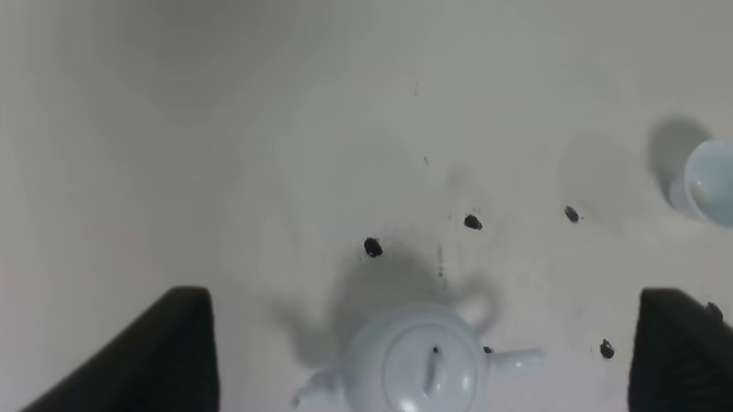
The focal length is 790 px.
Relative to where the jaws point in the wrist view, the blue porcelain teapot seen at (409, 393) is 7.4 in down.
Counting only the direction the gripper points, the blue porcelain teapot seen at (409, 393) is ahead of the jaw tips by 7.5 in.
